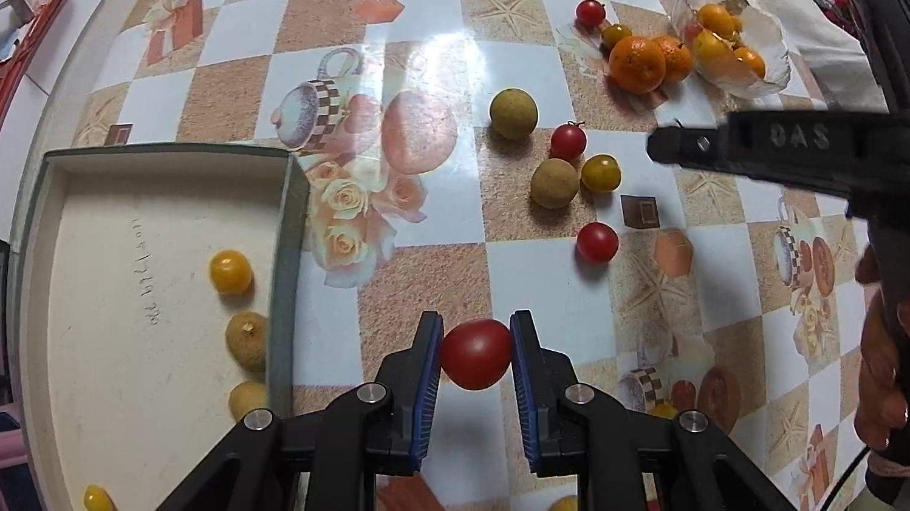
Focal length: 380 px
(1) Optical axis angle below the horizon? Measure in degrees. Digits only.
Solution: 78
